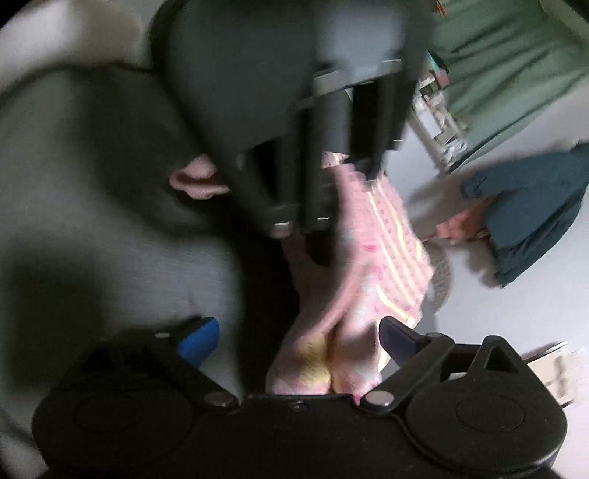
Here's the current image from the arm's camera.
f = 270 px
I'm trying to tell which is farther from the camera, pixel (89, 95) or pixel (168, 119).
Pixel (168, 119).
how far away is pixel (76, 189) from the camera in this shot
11.7 centimetres.
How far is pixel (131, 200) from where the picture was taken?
14.5 centimetres.
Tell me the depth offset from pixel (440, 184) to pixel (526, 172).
-46.6 centimetres.
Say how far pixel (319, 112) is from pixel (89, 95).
18.4 centimetres.
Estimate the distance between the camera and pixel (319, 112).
9.2 centimetres.
